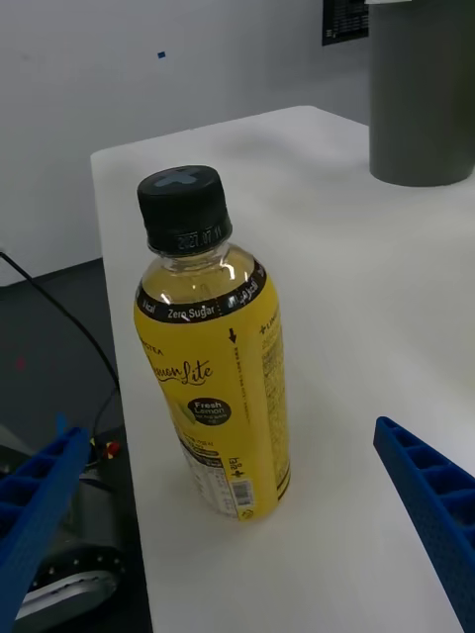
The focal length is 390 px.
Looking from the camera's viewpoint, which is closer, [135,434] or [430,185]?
[135,434]

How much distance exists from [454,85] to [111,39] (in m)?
1.531

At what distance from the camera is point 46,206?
70.06 inches

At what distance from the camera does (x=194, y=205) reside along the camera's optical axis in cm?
12.9

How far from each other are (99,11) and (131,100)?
311 millimetres

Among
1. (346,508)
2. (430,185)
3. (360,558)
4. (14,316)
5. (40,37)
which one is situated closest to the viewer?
(360,558)

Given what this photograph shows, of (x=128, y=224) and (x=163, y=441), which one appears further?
(x=128, y=224)

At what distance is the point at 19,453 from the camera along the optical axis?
0.556 metres

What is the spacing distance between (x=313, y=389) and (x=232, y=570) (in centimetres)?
14.4

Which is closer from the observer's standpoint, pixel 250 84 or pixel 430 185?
pixel 430 185

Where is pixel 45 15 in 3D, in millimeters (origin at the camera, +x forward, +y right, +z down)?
(1422, -696, -1126)

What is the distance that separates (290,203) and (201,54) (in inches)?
57.43

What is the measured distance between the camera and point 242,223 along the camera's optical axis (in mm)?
564

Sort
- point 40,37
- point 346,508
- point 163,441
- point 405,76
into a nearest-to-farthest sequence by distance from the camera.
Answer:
point 346,508 → point 163,441 → point 405,76 → point 40,37

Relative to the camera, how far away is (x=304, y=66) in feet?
6.030

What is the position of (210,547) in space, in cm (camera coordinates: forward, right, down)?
(23.1, -1.4, 13.6)

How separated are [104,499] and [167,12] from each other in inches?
70.02

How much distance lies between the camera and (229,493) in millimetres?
215

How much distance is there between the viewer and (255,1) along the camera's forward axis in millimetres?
1624

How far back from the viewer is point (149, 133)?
176.5 centimetres

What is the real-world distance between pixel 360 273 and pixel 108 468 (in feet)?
2.412

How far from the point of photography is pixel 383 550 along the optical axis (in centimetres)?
21.7

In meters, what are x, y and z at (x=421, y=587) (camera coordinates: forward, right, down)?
(0.202, 0.099, 0.141)
